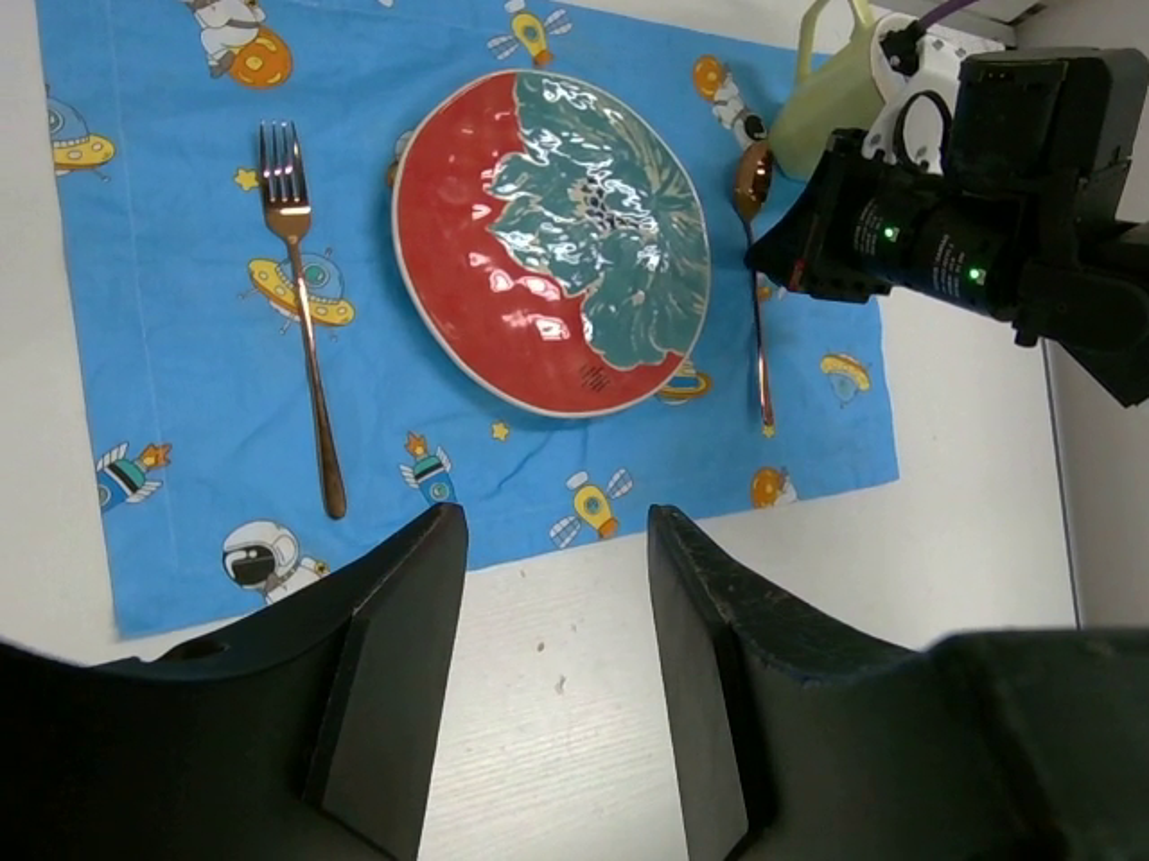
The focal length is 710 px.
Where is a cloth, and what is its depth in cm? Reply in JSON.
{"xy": [162, 85], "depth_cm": 35.7}
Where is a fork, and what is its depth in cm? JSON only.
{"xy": [280, 156], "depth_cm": 37.8}
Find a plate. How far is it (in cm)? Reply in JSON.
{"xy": [548, 225], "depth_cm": 44.3}
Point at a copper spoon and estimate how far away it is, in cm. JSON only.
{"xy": [756, 165], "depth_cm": 52.8}
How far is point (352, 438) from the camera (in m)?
0.39
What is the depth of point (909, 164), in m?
0.41
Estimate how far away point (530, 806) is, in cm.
41.9
